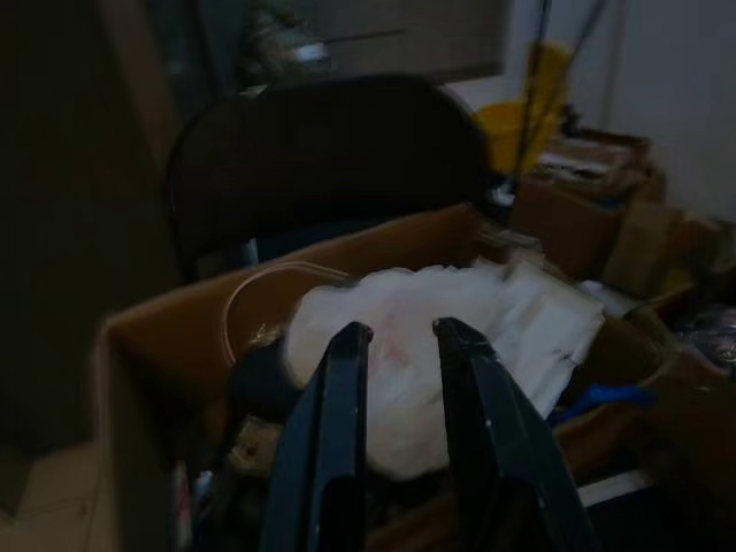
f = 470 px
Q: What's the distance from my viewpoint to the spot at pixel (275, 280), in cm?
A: Around 52.3 cm.
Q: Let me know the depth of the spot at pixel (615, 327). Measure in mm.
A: That's 451 mm.
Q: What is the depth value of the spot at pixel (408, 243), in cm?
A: I'd estimate 58.8 cm.
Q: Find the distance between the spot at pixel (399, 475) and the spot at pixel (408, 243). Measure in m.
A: Just about 0.328 m.
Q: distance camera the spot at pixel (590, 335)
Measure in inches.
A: 17.3 in.
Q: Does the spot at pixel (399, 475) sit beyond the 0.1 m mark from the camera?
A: yes
